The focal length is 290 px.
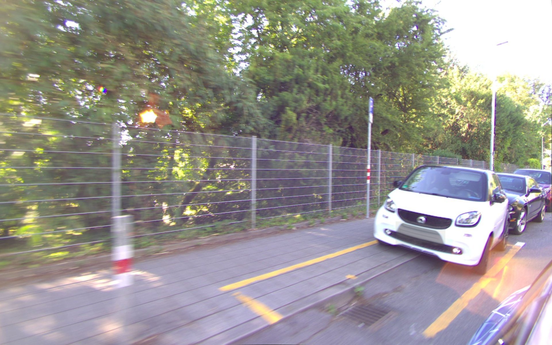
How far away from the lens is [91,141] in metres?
4.24

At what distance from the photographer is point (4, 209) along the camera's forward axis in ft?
12.1

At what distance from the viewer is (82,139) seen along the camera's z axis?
4255mm

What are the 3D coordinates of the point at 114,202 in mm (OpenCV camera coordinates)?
(-2627, 530, 4742)

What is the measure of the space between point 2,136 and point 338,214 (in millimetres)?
6781

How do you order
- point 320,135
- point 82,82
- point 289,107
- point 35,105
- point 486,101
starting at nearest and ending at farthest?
point 35,105 < point 82,82 < point 289,107 < point 320,135 < point 486,101

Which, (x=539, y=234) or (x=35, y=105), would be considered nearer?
(x=35, y=105)

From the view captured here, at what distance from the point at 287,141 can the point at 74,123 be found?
4.44 metres

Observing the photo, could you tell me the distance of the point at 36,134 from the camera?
3.85m

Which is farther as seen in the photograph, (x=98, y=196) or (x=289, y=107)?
(x=289, y=107)

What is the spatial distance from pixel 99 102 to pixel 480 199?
19.0 feet

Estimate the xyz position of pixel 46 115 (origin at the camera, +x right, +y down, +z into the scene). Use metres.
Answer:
(-3.08, -0.71, 3.88)

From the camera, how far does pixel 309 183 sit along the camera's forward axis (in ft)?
24.4

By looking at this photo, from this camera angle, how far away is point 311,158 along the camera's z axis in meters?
7.30

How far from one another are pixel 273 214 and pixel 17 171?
5.72 metres

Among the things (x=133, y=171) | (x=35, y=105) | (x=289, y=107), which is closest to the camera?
(x=35, y=105)

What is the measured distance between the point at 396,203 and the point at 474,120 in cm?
1653

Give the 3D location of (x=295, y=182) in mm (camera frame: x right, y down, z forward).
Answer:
(652, 361, 8139)

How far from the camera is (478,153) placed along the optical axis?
18.0 metres

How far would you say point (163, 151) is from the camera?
194 inches

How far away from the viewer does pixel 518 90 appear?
4667 cm

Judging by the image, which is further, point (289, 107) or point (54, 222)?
point (289, 107)

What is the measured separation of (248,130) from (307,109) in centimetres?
229
